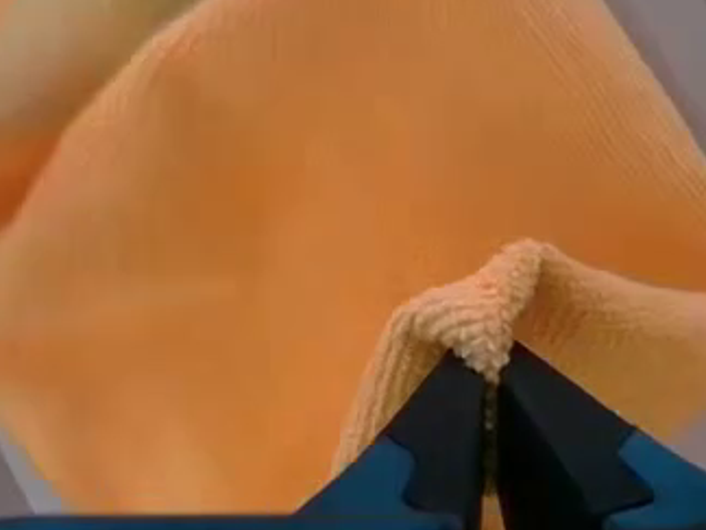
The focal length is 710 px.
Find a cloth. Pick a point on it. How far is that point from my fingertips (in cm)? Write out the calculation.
Where the fingertips would meet: at (481, 375), depth ≈ 11.0 cm
Cloth: at (388, 131), depth ≈ 15.6 cm
Forward = object depth - fingertip depth = 15.6 - 11.0 = 4.6 cm
Right of the fingertips ≈ -1.6 cm
Down from the fingertips ≈ -4.5 cm
Distance = sqrt(forward^2 + right^2 + down^2) = sqrt(4.6^2 + (-1.6)^2 + (-4.5)^2) = 6.6 cm
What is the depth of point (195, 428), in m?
0.182
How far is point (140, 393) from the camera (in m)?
0.180
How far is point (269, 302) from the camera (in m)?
0.172
